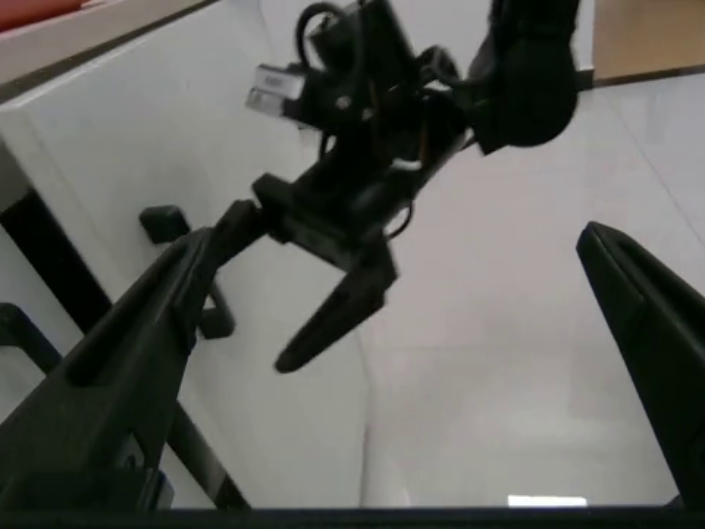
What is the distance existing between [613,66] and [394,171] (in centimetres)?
190.9

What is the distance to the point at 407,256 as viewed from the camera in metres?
1.24

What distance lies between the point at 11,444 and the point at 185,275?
0.156 feet

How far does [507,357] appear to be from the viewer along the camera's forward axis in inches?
36.86

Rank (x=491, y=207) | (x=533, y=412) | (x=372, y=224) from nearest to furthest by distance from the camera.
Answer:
(x=372, y=224), (x=533, y=412), (x=491, y=207)

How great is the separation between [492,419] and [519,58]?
2.297 feet

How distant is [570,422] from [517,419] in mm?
88

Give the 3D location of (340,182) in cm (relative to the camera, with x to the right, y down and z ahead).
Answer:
(-0.7, -5.1, 30.4)

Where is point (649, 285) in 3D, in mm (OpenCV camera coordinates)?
(66, 5, 103)

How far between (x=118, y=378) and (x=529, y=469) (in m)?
0.83

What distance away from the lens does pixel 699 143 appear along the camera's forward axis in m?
1.32

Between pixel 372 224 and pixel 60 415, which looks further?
pixel 372 224

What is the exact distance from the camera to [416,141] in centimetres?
31.3

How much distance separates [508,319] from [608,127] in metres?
0.89

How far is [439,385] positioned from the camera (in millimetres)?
927

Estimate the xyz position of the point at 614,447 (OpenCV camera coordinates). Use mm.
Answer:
(432, 301, 763)

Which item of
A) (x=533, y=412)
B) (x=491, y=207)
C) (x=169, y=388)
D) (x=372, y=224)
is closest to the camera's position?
(x=169, y=388)

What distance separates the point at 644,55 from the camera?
5.948ft

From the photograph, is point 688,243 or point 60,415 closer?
point 60,415

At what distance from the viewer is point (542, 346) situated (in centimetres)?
93.7

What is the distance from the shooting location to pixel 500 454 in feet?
2.62

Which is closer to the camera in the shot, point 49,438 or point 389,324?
point 49,438

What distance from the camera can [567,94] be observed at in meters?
0.31
